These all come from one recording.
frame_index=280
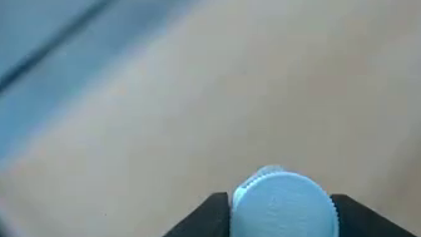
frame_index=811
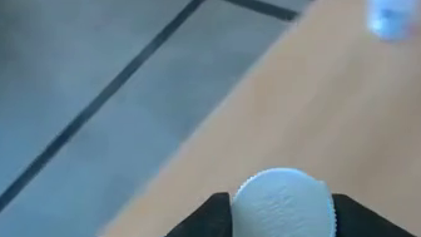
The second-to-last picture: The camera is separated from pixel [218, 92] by 33.3 cm.
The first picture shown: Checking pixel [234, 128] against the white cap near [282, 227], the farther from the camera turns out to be pixel [234, 128].
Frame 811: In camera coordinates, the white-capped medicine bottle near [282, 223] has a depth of 9.2 cm.
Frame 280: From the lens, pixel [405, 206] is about 34.3 cm away.
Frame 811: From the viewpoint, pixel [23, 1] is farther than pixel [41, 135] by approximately 74.3 cm.
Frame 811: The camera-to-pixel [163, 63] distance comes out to 180.8 cm.
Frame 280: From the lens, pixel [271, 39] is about 35.4 cm away.
